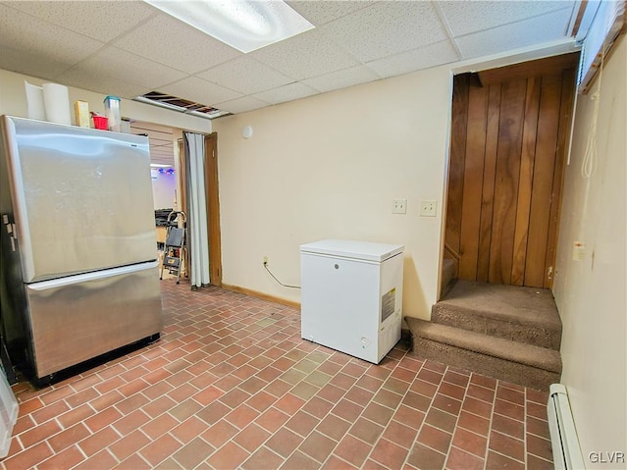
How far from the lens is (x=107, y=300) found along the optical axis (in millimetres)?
2228

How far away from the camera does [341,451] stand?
1488 mm

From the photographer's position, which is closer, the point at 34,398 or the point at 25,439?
the point at 25,439

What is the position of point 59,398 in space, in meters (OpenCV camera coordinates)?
(-1.59, 1.03, 1.87)

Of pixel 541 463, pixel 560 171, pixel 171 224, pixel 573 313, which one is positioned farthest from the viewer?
pixel 171 224

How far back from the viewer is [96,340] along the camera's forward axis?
2198 millimetres

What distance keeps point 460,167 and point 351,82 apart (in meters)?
1.43

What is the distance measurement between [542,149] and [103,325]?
395 cm

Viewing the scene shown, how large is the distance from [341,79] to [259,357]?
2.37m

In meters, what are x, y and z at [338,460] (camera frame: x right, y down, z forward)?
(0.12, 1.08, 1.44)

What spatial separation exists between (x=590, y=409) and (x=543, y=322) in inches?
40.6

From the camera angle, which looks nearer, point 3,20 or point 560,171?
point 3,20

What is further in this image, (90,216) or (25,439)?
(90,216)

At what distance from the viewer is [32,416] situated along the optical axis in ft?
5.66

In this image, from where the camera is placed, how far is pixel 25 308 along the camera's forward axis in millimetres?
1910

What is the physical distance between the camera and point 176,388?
198 cm

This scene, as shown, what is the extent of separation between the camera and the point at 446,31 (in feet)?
5.85

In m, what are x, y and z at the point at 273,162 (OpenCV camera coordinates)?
(-0.45, -0.81, 3.36)

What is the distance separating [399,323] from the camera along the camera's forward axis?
2552 mm

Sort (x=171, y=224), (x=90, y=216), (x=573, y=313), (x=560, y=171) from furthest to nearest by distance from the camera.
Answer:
(x=171, y=224)
(x=560, y=171)
(x=90, y=216)
(x=573, y=313)

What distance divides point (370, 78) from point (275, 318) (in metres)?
2.41

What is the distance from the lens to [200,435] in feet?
5.21

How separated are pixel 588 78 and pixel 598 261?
107 centimetres
